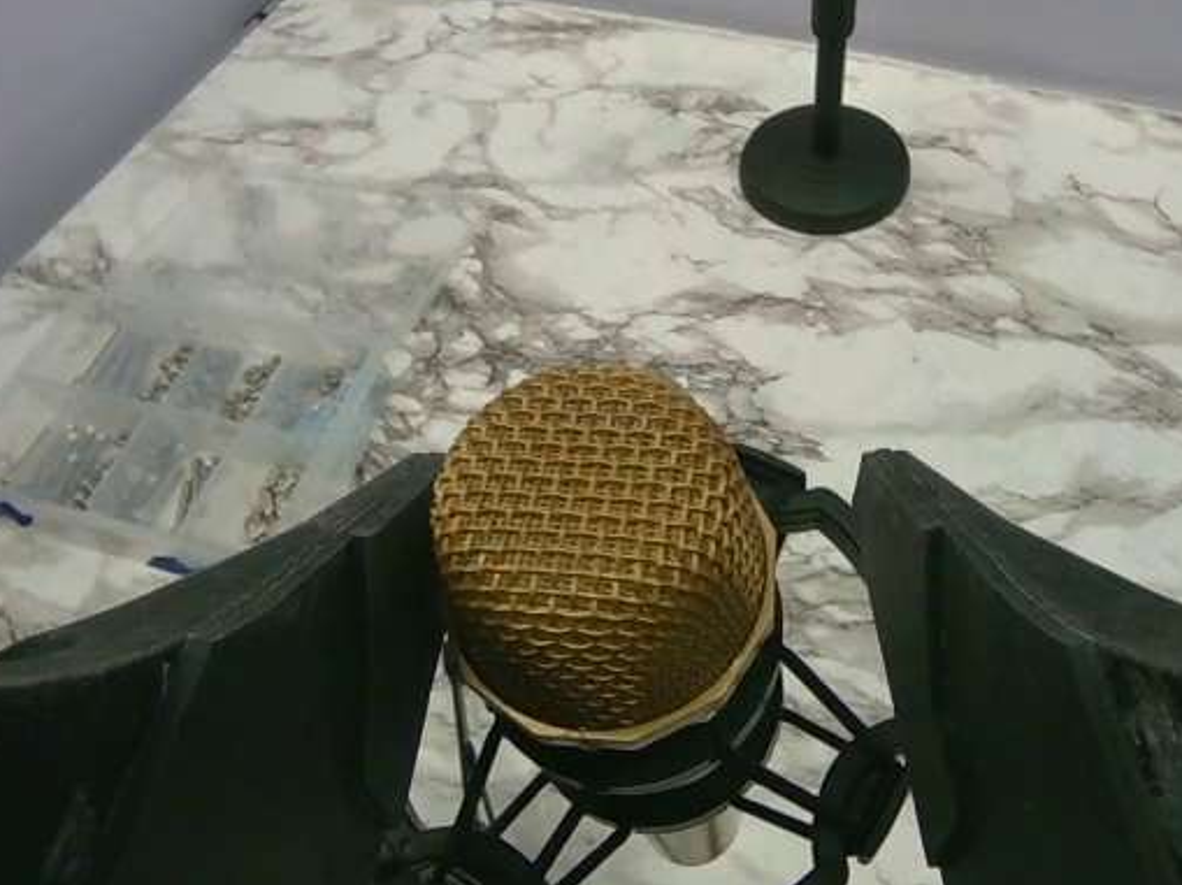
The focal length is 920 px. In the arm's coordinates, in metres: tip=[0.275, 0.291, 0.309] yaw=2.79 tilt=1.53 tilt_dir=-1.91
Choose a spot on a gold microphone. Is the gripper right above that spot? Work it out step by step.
Gold microphone: at (604, 535)
Going straight down, the gripper lands at: (658, 476)
Offset right in the picture ≈ -0.003 m
Offset up in the picture ≈ -0.026 m
Picture right, in the arm's axes = (cos(yaw), sin(yaw)) = (cos(2.79), sin(2.79)) = (-0.939, 0.344)
Picture up, in the arm's axes = (-sin(yaw), cos(yaw)) = (-0.344, -0.939)
Move = offset right × picture right + offset up × picture up = -0.003 × (-0.939, 0.344) + (-0.026) × (-0.344, -0.939) = (0.012, 0.023) m
New position = tip + move = (0.275, 0.291) + (0.012, 0.023) = (0.287, 0.314) m
Distance to move = √(0.012² + 0.023²) = 0.026 m
Lined up (within 0.02 m)? 0.026 ≥ 0.02, so no
